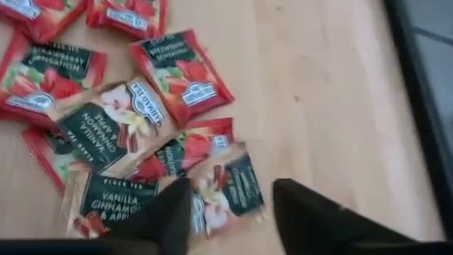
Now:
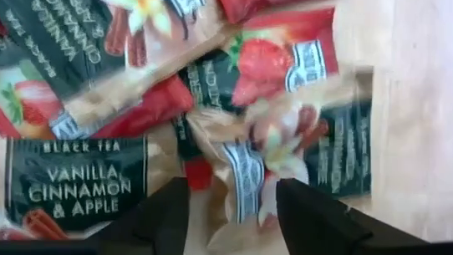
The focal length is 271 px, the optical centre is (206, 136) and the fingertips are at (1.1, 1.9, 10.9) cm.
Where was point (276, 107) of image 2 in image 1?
[202, 168]
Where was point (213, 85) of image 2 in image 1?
[171, 159]
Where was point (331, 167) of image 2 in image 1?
[238, 195]
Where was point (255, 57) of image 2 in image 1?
[192, 143]
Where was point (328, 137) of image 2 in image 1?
[232, 179]
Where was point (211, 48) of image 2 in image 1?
[170, 139]
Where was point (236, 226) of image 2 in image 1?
[196, 235]
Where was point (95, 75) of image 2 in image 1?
[113, 158]
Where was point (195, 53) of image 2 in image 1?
[162, 142]
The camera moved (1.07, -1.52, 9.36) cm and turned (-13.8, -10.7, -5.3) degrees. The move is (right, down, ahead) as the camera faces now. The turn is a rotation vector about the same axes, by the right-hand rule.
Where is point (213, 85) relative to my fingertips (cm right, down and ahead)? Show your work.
Match in image 1: (171, 159)
Lens distortion: small, but the shift is too small to rely on once the turn is undone
Depth by eye ≈ 9.8 cm
Right of the camera = (x − centre x) × depth / focal length = (213 − 206) × 9.8 / 271 = 0.3 cm
Down from the camera = (y − centre y) × depth / focal length = (85 − 136) × 9.8 / 271 = -1.8 cm
From the fingertips = (right, down, depth) − fingertips = (0.3, -1.8, 9.8) − (1.1, 1.9, 10.9) = (-0.8, -3.7, -1.1) cm
Between the fingers? no
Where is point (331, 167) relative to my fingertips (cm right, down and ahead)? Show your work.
Match in image 1: (238, 195)
Lens distortion: small
Corrected for the turn = (238, 195) rotated by (13.8, 10.7, 5.3) degrees = (287, 135)
Shift in x = 287 − 331 = -44 px
Pixels from centre = 287 − 206 = 81 px
Depth = (focal length × move right − pixels from centre × move ahead) / shift = (271 × 1.07 − 81 × 9.36) / (-44) = (289.97 − 758.16) / (-44) = -468.19 / (-44) = 10.6 cm
Right of the camera = (x − centre x) × depth / focal length = (331 − 206) × 10.6 / 271 = 4.9 cm
Down from the camera = (y − centre y) × depth / focal length = (167 − 136) × 10.6 / 271 = 1.2 cm
From the fingertips = (right, down, depth) − fingertips = (4.9, 1.2, 10.6) − (1.1, 1.9, 10.9) = (3.8, -0.7, -0.3) cm
Between the fingers? maybe
